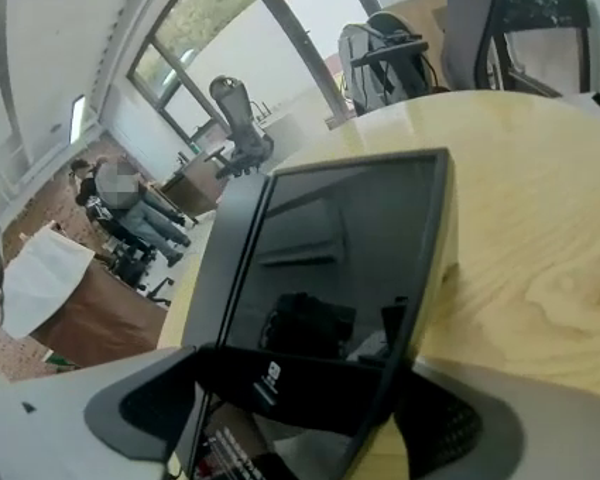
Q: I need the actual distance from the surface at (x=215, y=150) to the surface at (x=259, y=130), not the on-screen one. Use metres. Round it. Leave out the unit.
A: 0.4
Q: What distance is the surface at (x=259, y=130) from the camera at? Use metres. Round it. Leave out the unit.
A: 1.7
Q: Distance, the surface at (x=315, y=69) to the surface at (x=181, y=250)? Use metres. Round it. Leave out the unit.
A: 2.7
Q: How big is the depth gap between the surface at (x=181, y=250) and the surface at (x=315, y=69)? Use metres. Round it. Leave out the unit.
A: 0.6
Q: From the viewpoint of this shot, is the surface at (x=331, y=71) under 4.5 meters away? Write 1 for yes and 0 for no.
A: 1
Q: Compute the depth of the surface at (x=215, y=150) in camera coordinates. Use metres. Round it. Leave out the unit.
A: 1.6
